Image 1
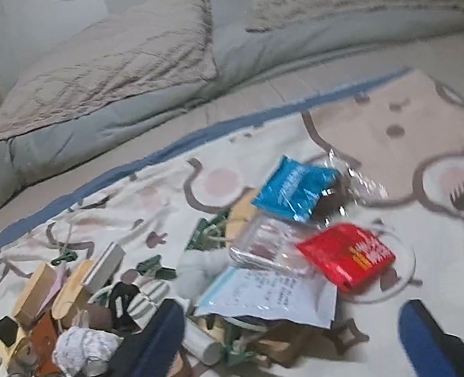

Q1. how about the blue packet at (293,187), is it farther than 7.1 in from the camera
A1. yes

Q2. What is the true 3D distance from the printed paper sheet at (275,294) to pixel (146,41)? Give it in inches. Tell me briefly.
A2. Straight line: 28.9 in.

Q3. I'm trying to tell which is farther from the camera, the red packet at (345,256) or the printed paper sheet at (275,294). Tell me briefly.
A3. The red packet, it's more distant.

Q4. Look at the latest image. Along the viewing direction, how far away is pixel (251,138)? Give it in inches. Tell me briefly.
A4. 16.3 in, roughly.

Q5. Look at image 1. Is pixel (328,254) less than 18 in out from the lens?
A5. yes

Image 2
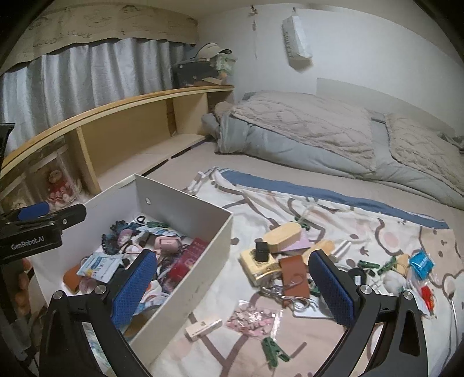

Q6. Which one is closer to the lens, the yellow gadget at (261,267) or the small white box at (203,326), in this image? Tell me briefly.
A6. The small white box is closer to the camera.

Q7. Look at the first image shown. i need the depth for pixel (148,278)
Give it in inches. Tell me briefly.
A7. I'd say 12.1 in.

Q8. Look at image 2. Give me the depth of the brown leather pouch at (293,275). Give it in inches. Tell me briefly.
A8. Around 11.0 in.

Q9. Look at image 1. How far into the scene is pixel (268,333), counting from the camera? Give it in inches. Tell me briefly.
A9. Roughly 7.9 in.

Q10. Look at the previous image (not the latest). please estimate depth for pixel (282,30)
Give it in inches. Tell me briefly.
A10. It's about 26.8 in away.

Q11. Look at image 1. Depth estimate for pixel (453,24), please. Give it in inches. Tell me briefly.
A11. I'd estimate 23.3 in.

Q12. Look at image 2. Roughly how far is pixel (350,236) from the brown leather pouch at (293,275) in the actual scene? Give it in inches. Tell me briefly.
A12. I'd say 7.4 in.

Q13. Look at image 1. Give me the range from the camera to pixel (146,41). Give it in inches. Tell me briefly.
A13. Approximately 28.6 in.

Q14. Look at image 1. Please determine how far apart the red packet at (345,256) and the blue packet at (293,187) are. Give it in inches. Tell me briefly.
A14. Just about 3.4 in.

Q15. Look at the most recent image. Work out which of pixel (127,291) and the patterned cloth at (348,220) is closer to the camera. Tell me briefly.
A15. pixel (127,291)

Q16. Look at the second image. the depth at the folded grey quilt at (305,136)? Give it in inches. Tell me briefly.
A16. 26.7 in or so.

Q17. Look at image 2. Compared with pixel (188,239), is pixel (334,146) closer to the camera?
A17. no

